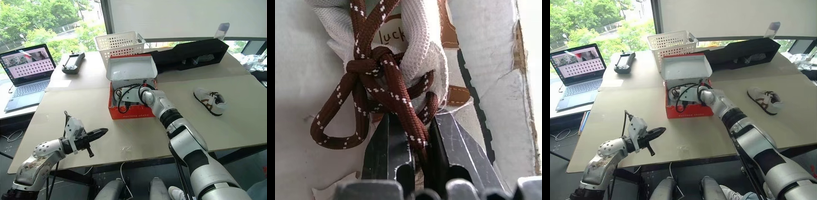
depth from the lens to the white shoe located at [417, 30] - 7.4 centimeters.
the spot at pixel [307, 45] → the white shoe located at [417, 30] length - 6.6 centimeters.
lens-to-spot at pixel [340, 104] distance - 7.5 centimeters.
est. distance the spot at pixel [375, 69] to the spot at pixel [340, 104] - 1.8 centimeters.
